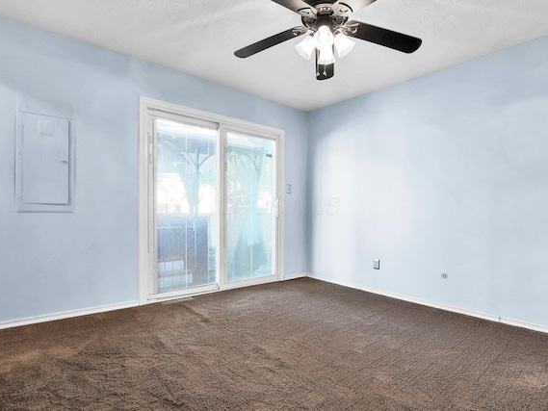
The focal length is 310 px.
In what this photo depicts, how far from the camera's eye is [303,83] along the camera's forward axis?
3.69m

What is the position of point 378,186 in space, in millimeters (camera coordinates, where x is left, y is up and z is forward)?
(-1278, 236, 3816)

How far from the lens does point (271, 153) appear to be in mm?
4435

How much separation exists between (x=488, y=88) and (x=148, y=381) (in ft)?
12.0

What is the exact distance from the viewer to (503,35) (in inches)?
102

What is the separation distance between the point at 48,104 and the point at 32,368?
207 cm

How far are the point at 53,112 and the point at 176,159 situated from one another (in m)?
1.16

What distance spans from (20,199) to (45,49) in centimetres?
130

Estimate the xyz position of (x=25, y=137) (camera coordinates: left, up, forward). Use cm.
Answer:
(205, 56, 261)

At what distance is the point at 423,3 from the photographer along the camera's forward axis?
2.22m

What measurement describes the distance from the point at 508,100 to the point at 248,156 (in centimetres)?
282

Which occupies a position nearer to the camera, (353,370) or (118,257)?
(353,370)

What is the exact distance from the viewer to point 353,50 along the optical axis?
2919 millimetres

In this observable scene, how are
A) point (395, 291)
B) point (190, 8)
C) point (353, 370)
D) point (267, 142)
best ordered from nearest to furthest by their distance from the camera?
point (353, 370)
point (190, 8)
point (395, 291)
point (267, 142)

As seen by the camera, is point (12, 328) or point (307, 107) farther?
point (307, 107)

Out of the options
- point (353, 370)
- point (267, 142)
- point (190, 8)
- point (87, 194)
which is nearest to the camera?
point (353, 370)

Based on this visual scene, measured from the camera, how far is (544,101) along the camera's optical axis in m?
2.60

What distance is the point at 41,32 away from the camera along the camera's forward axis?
268 centimetres

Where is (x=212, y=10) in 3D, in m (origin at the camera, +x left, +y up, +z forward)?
(0.46, 1.46, 2.35)

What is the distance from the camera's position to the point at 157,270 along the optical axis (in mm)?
3333

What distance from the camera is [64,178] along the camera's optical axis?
2.77 m

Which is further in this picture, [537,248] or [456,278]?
[456,278]

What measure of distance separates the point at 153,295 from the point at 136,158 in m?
1.43
